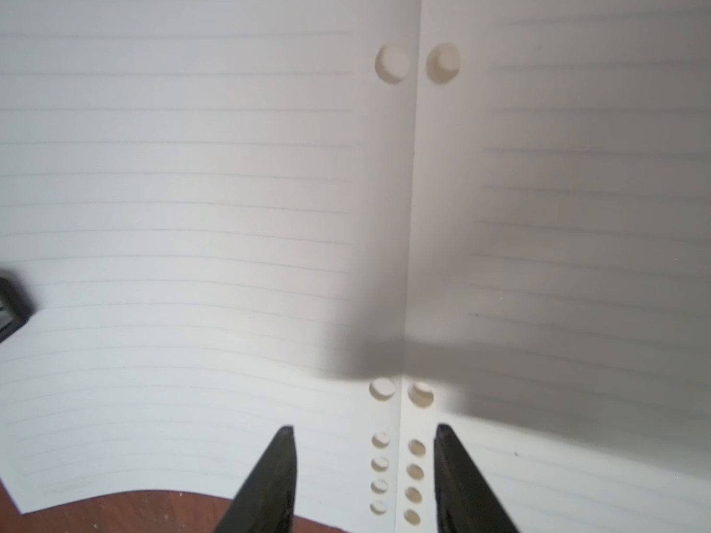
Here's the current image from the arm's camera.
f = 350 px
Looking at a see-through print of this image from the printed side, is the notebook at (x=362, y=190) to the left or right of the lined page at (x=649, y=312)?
left
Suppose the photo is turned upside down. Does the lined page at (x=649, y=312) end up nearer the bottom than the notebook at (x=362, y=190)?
no
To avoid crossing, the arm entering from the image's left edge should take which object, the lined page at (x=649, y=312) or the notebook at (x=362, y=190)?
the notebook
